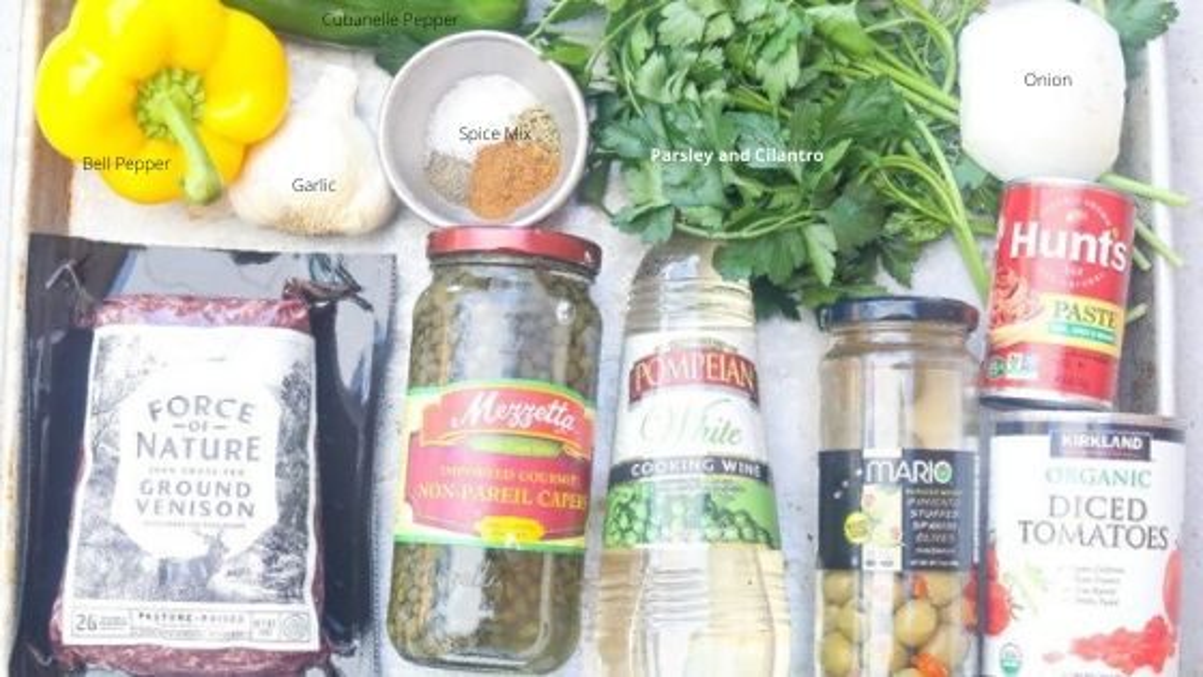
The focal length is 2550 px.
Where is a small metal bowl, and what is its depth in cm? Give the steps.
Position in the image: (439, 82)
Endpoints: (379, 136), (583, 106)
Size in the image = √((583 - 379)² + (136 - 106)²) = 206 px
Actual size ≈ 8.4 cm
Depth = focal length × actual size / size in the image = 2550 × 8.4 / 206 = 104.0 cm
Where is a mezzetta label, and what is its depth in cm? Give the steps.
Position in the image: (497, 467)
Endpoints: (402, 469), (591, 463)
Size in the image = √((591 - 402)² + (469 - 463)²) = 189 px
Actual size ≈ 7.1 cm
Depth = focal length × actual size / size in the image = 2550 × 7.1 / 189 = 95.8 cm
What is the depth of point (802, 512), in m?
1.023
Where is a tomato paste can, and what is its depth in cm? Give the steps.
Position in the image: (1060, 295)
Endpoints: (1047, 407), (1073, 181)
Size in the image = √((1073 - 1047)² + (407 - 181)²) = 227 px
Actual size ≈ 8.6 cm
Depth = focal length × actual size / size in the image = 2550 × 8.6 / 227 = 96.6 cm
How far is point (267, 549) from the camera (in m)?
0.987
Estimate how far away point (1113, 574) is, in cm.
93.7
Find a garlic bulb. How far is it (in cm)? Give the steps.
Position in the image: (316, 168)
Endpoints: (282, 228), (357, 78)
Size in the image = √((357 - 282)² + (228 - 78)²) = 168 px
Actual size ≈ 6.8 cm
Depth = focal length × actual size / size in the image = 2550 × 6.8 / 168 = 103.2 cm
